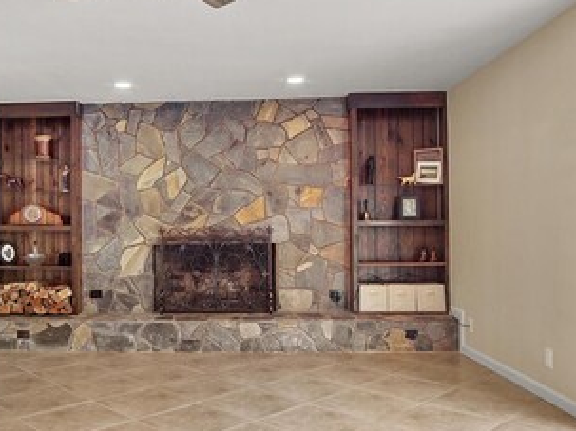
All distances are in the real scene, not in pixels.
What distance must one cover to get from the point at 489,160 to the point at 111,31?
10.6ft

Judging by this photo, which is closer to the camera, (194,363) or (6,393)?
(6,393)

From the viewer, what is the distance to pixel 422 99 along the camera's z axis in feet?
18.3

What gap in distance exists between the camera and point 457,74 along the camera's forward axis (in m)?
4.99

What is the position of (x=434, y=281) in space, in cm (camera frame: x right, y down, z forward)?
(149, 71, 568)

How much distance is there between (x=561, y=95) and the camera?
372 centimetres

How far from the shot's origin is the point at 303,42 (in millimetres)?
3949

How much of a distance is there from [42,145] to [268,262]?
272 centimetres

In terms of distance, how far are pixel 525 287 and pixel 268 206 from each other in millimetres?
2488

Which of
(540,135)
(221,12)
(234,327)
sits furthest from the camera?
(234,327)

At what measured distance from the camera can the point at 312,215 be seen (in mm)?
5569

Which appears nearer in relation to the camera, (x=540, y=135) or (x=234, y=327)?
(x=540, y=135)

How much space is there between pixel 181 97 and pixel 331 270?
238 centimetres

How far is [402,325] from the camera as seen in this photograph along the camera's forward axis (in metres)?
5.23

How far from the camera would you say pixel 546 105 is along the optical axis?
389 centimetres

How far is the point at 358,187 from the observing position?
5657mm

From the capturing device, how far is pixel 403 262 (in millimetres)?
5526

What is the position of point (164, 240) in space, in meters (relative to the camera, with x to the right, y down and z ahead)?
(-1.32, 0.26, 5.34)

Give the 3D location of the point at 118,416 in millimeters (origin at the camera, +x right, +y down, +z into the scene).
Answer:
(-1105, 1310, 3210)

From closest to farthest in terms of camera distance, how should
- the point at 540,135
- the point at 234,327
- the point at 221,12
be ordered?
the point at 221,12 → the point at 540,135 → the point at 234,327

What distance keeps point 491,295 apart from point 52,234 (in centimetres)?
437

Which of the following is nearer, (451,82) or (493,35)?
(493,35)

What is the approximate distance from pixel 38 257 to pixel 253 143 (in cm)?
260
